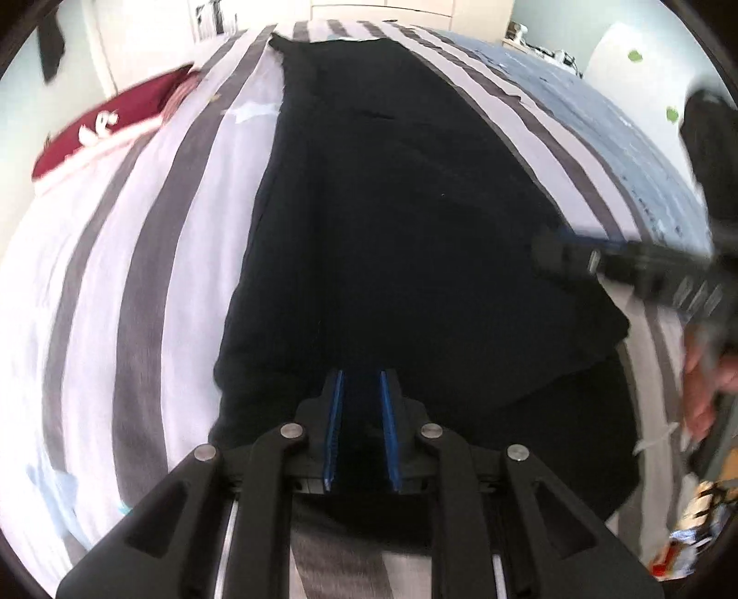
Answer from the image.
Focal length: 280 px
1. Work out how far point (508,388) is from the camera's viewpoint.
About 3.7 inches
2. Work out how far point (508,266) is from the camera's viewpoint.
About 4.6 inches
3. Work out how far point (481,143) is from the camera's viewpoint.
About 6.4 inches
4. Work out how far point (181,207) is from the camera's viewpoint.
About 5.1 inches
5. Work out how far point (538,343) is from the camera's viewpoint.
About 4.0 inches
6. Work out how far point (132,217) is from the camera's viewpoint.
About 5.0 inches
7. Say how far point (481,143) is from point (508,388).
About 6.4 inches
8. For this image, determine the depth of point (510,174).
About 5.9 inches
